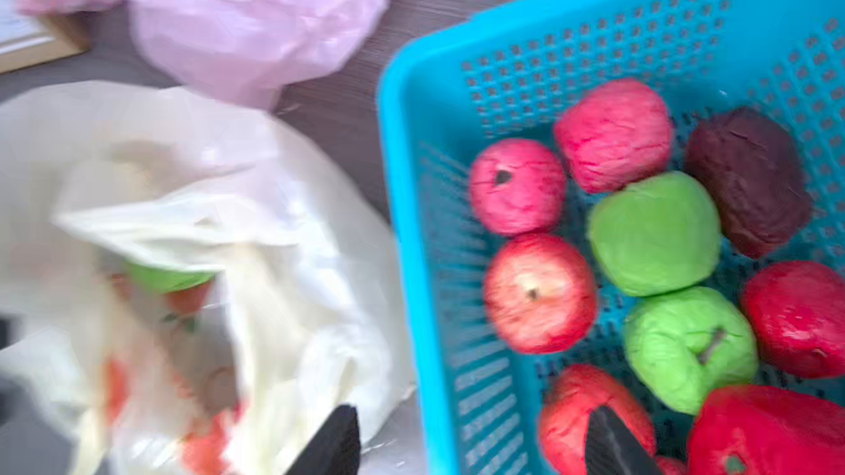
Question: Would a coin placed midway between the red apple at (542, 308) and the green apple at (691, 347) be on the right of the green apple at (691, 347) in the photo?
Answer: no

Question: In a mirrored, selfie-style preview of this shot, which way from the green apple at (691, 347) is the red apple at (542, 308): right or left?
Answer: right

